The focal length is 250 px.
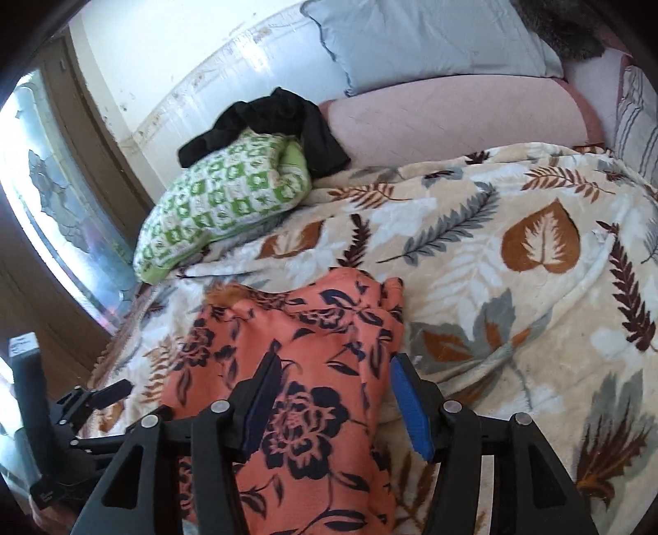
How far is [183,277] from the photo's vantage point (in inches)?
20.29

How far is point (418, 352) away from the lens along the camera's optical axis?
0.217 m

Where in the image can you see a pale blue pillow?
(423, 37)

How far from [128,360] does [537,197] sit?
2.675 ft

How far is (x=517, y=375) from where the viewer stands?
0.522 feet

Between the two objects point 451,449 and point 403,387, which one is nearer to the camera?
point 451,449

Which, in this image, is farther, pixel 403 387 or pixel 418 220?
pixel 418 220

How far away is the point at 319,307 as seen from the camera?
0.253 meters

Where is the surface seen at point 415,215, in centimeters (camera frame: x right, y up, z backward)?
(12.0, 11.0, -34.9)

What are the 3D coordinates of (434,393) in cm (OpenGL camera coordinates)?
(3.7, -3.8, -8.3)

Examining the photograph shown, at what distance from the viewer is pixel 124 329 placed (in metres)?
0.496

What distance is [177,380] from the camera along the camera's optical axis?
204 millimetres

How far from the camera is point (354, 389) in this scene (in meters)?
0.156

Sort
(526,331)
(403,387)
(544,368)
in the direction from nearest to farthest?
(403,387), (544,368), (526,331)

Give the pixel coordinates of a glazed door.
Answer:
(53,214)

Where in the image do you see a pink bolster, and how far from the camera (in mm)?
(452, 115), 379 mm

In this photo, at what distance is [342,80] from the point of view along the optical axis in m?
0.559

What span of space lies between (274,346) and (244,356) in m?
0.031

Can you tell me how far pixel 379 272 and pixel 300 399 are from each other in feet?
0.635

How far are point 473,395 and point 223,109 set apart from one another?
1.028 m
